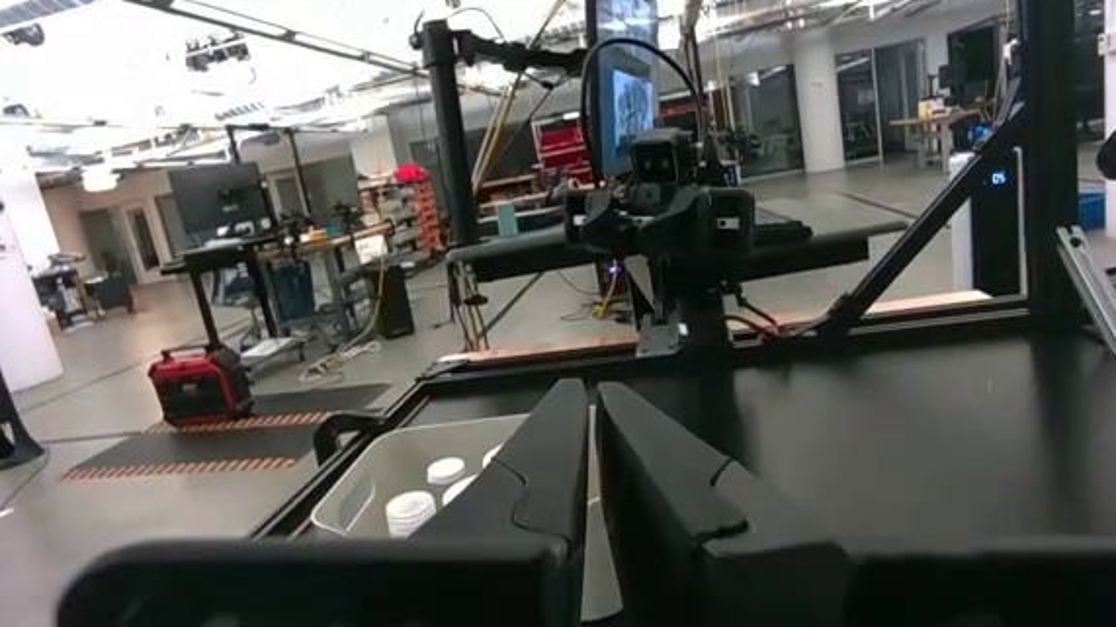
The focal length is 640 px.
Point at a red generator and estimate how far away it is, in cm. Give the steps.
Location: (198, 376)
Endpoints: (156, 389), (248, 378)
Size in the image = √((248 − 156)² + (389 − 378)²) = 93 px
Real size ≈ 44.2 cm
Distance = focal length × real size / size in the image = 640 × 44.2 / 93 = 304.2 cm
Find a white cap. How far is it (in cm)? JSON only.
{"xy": [444, 469], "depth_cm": 46.0}
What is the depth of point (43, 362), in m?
3.868
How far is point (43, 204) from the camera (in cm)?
425.6
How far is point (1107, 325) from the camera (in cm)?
46.3
